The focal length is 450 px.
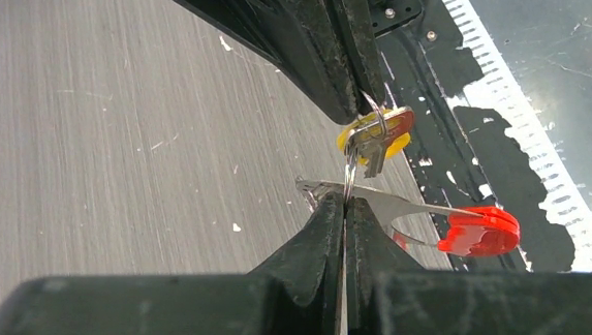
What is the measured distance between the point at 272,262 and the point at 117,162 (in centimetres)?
52.2

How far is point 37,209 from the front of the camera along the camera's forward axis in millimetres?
591

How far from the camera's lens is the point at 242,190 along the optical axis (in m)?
0.493

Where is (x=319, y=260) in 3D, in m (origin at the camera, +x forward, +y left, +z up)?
(0.090, -0.005, -0.018)

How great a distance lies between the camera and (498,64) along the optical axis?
0.425 metres

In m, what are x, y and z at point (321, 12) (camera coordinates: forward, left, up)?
(0.105, -0.006, 0.037)

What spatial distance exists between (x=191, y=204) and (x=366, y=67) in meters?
0.420

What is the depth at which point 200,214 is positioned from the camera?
50.2 cm

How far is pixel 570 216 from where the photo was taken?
14.25 inches

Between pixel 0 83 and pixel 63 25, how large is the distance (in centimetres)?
12.3

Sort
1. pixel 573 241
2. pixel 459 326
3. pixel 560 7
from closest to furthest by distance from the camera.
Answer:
1. pixel 459 326
2. pixel 573 241
3. pixel 560 7

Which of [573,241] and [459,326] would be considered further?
[573,241]

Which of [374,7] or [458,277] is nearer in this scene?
[458,277]

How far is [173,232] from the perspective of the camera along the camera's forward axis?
50.9 cm

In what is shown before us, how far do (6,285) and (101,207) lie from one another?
14.5cm

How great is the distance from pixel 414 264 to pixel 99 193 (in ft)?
1.773

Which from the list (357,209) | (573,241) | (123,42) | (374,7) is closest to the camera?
(357,209)

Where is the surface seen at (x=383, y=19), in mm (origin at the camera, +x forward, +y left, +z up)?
(481, -98, 165)

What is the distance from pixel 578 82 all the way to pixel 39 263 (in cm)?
62.1

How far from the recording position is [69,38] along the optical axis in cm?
67.0

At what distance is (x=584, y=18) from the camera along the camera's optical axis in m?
0.405

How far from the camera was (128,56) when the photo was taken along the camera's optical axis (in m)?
0.618

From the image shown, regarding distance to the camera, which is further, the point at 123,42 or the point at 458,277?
the point at 123,42
